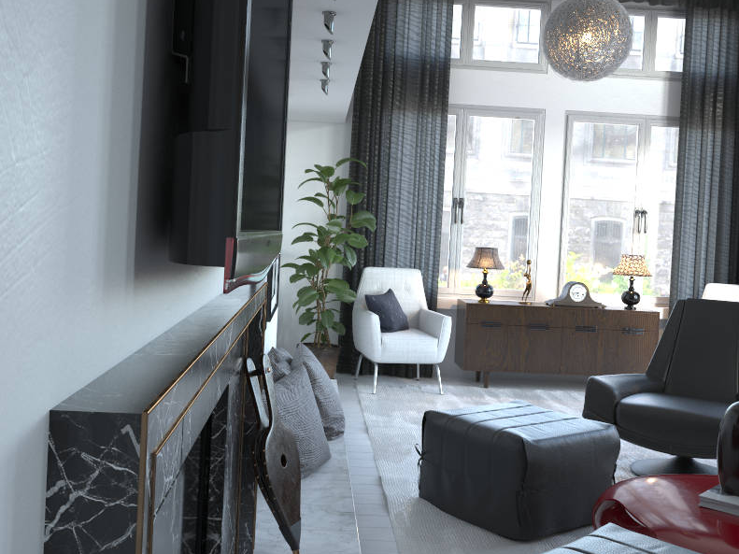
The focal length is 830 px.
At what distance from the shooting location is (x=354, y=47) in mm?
3618

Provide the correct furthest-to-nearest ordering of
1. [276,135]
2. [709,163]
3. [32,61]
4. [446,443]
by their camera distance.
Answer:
[709,163] → [446,443] → [276,135] → [32,61]

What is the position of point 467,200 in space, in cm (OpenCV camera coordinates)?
(75, -59, 637)

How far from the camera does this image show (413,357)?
18.3ft

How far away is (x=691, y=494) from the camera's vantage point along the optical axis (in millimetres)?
2647

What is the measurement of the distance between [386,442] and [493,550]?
1433 mm

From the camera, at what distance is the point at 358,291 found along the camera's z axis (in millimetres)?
6015

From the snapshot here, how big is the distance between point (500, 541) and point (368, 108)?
384cm

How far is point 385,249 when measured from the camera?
6207 mm

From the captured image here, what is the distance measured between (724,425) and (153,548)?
2055 millimetres

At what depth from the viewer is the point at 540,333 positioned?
5.94m

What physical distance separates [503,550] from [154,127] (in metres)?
2.30

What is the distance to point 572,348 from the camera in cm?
596

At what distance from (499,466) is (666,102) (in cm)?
434

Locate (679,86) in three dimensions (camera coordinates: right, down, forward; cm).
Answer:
(240, -147, 640)

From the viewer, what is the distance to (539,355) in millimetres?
5951

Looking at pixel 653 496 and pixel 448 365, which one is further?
pixel 448 365

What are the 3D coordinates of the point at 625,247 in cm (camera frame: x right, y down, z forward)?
(199, -23, 647)

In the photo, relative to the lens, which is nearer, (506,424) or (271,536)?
(271,536)

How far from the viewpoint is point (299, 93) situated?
16.2 ft

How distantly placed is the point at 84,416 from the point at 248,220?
496 mm

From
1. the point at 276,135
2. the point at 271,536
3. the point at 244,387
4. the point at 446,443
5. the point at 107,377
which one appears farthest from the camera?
the point at 446,443

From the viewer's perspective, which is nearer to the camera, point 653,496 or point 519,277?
point 653,496
